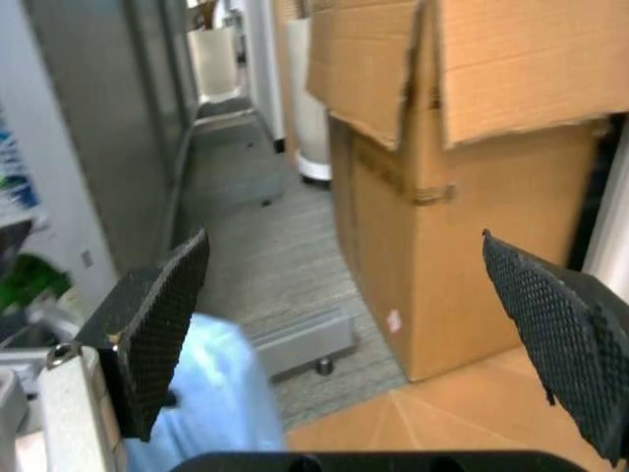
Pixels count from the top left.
The spot at <222, 135> sits deeper in the scene than the spot at <92, 440>, by 176cm.
Of the spot at <570, 311> and the spot at <330, 89>, the one sitting further away is the spot at <330, 89>.
The distance of the spot at <98, 361> from the spot at <448, 241> is about 55cm.
Of the spot at <88, 49> and the spot at <98, 361>, the camera is closer to the spot at <98, 361>.
As far as I can tell, the spot at <448, 241> is 54cm from the camera.
A straight line from the spot at <330, 89> to the spot at <92, 440> would be 70cm long.
